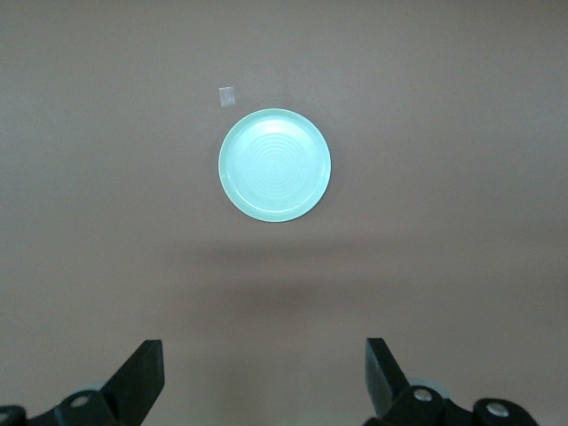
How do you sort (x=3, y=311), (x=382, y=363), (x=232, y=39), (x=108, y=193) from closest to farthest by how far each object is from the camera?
(x=382, y=363) < (x=232, y=39) < (x=108, y=193) < (x=3, y=311)

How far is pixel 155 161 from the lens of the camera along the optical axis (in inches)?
22.86

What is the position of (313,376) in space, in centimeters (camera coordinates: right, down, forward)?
(5.0, 29.9, 64.0)

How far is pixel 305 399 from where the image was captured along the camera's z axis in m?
0.65

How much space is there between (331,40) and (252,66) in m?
0.13

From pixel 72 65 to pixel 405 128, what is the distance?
0.56m

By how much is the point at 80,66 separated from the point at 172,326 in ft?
1.54

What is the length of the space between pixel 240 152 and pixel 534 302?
23.00 inches

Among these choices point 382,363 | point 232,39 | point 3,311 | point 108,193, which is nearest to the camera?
point 382,363

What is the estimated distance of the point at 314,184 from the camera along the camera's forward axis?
0.58 meters

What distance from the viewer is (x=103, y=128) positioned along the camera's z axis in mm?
573

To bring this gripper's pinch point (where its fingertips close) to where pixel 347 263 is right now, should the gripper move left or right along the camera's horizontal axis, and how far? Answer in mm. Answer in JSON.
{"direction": "right", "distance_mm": 117}

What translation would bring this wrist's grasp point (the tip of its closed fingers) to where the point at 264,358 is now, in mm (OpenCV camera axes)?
(-32, 200, 471)

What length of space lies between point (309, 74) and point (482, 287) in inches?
18.81

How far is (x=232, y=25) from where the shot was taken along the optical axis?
1.784 feet

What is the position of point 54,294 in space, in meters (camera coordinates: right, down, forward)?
(-0.423, 0.141, 0.622)

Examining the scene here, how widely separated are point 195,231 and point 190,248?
0.03 meters

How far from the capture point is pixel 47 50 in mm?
553

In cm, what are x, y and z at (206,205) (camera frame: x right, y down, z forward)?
(-13.8, -2.0, 59.2)

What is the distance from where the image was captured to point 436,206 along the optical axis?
0.59 metres

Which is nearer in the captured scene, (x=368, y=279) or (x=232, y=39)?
(x=232, y=39)

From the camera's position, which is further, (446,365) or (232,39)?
(446,365)

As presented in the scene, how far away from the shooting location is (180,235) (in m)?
0.60

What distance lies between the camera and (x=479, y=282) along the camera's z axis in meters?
0.61

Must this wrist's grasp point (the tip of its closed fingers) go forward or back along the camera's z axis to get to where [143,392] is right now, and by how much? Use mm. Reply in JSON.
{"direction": "back", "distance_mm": 35}

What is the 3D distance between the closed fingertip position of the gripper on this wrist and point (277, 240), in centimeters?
43.7
